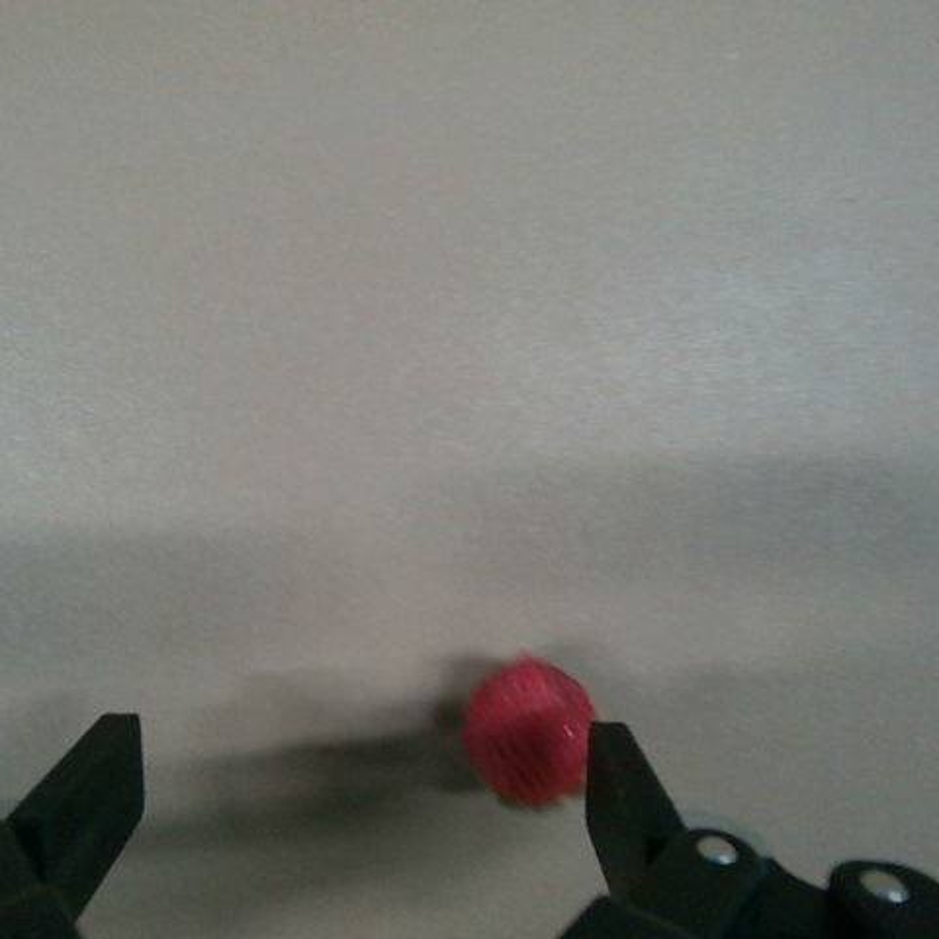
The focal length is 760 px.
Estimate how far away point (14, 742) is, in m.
0.181
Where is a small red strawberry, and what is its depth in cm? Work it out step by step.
Position in the image: (531, 713)
Edges: (517, 803), (537, 660)
Apparent span = √((537 − 517)² + (803 − 660)²) = 144 px
Actual span ≈ 3.2 cm
Distance from the camera = focal length × actual span / apparent span = 760 × 3.2 / 144 = 16.9 cm
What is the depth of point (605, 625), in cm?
19.2
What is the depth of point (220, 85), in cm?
18.4
